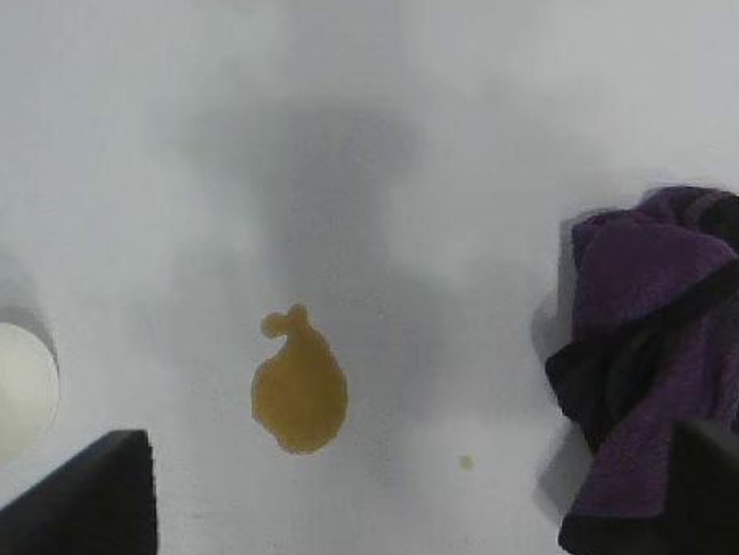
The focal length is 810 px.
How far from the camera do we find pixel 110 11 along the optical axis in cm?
38.3

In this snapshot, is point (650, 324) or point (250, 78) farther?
point (250, 78)

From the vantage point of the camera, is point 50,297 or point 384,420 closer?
point 384,420

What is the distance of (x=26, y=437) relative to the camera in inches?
14.70

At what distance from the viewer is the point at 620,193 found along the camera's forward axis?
28.6 cm

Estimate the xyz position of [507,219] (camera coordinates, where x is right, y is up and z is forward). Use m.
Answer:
(0.051, 0.022, 0.301)

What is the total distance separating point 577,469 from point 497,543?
4.0 cm

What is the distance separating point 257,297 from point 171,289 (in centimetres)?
4.2

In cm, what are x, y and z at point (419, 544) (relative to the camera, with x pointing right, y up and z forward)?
(1.9, -9.9, 30.3)

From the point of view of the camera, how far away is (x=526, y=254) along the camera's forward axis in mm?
297

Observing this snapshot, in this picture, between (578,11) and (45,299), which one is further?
(45,299)

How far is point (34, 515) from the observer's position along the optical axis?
3.68 inches

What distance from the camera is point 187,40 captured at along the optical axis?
0.36 meters

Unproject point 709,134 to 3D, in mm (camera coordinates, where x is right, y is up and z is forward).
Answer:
(116, 49, 276)

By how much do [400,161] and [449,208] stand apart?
0.03 metres

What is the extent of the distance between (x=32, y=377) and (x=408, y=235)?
0.619 feet

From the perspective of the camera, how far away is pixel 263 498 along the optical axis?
330 millimetres

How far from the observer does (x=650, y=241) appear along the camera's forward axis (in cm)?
25.0

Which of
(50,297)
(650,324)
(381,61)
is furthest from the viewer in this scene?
(50,297)

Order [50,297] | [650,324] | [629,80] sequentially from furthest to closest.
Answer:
[50,297] > [629,80] > [650,324]

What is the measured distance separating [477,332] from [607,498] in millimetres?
79

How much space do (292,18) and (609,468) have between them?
0.22 metres

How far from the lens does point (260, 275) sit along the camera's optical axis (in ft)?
1.11
